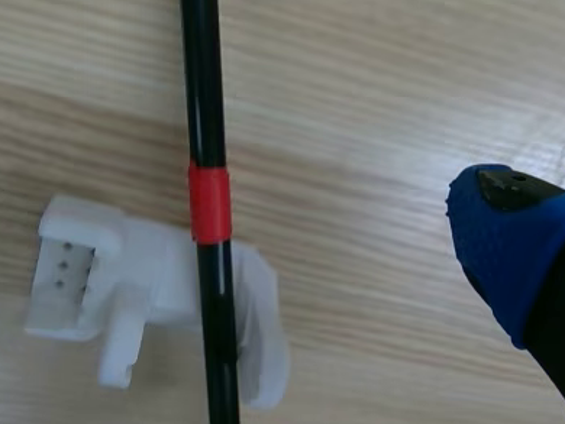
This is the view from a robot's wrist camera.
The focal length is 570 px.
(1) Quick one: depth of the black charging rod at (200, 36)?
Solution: Depth: 17.1 centimetres.
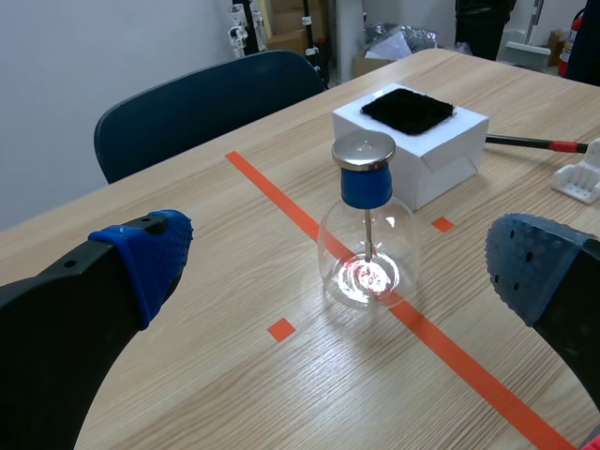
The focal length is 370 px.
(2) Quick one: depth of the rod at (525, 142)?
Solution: Depth: 47.4 centimetres.
